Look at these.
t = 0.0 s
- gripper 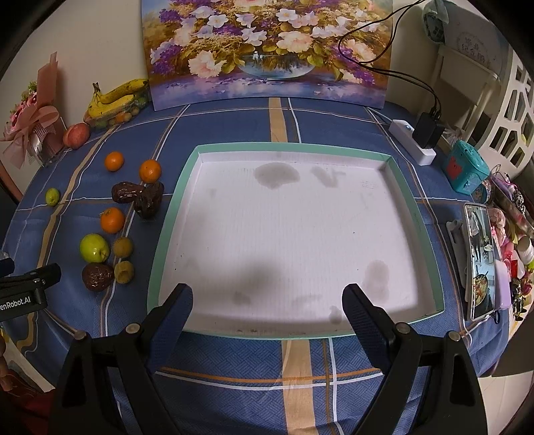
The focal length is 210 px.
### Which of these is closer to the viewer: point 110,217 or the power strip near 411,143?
point 110,217

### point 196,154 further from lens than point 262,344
yep

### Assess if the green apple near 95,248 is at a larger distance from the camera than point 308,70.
nope

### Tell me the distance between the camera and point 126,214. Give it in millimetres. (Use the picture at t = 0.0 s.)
237

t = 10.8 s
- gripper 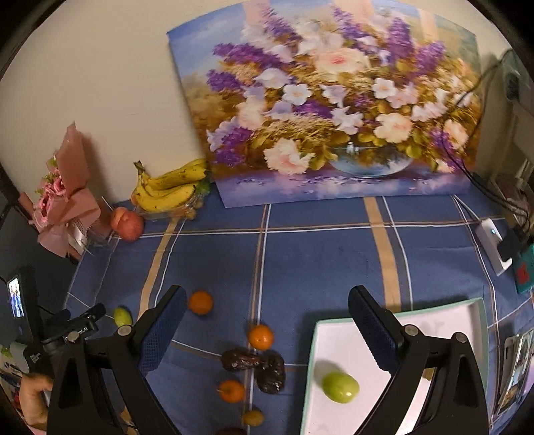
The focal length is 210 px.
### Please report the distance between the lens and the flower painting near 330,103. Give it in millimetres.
269

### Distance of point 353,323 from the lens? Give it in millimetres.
243

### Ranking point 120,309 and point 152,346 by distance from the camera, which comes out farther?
point 120,309

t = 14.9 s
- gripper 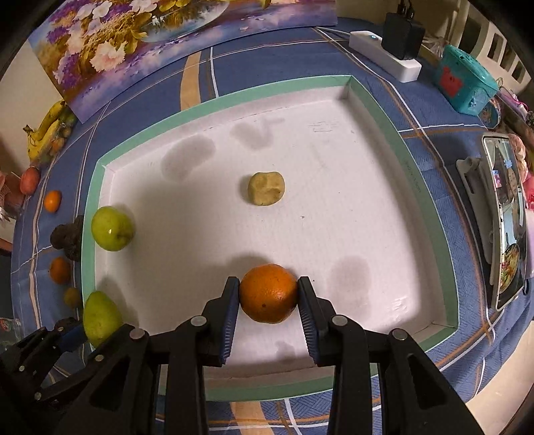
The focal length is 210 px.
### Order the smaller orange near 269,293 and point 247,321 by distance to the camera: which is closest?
smaller orange near 269,293

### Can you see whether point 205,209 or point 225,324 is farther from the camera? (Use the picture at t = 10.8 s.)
point 205,209

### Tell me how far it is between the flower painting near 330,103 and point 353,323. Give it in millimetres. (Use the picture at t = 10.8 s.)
328

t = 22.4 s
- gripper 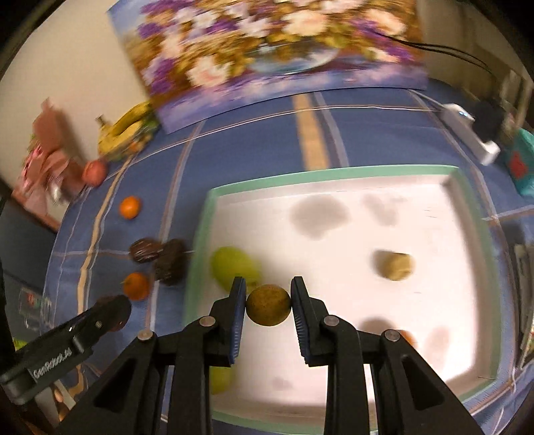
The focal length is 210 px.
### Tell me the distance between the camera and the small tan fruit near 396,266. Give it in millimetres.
137

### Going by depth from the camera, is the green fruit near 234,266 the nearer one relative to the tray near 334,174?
yep

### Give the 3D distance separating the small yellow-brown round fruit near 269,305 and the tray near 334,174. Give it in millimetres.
142

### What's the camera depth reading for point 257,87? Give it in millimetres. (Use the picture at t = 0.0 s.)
382

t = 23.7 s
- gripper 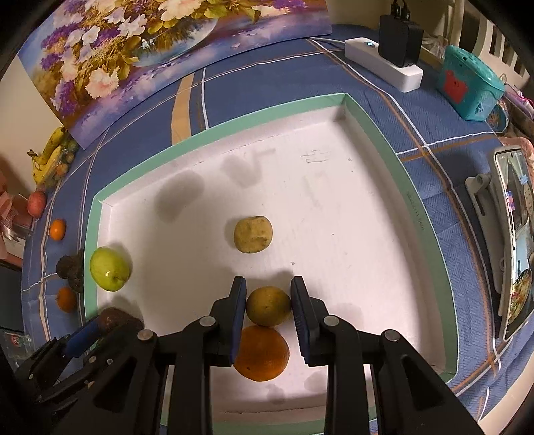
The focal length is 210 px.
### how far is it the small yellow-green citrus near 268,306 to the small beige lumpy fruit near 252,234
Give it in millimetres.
44

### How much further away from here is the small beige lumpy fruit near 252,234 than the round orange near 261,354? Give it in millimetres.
31

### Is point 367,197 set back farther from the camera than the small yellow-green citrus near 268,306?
yep

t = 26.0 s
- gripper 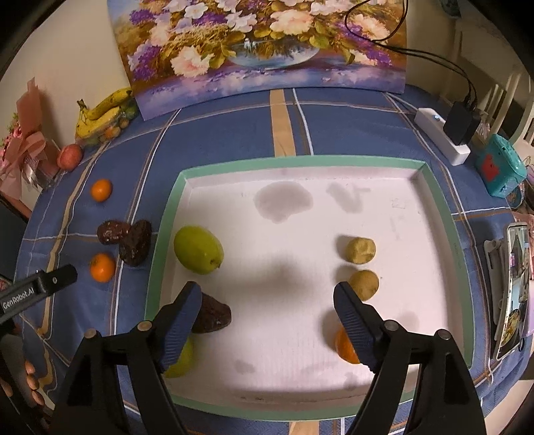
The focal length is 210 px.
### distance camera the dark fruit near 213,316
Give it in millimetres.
141

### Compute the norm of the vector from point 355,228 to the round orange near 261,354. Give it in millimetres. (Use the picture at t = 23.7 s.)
99

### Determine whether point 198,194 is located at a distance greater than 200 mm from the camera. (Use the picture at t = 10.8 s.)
yep

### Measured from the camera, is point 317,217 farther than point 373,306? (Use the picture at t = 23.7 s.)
yep

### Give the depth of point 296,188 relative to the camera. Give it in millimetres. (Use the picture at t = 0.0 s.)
251

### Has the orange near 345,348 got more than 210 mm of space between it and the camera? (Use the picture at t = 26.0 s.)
nope

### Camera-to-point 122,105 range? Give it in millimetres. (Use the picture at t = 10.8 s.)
330

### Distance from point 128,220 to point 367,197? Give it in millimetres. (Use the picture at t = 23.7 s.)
228

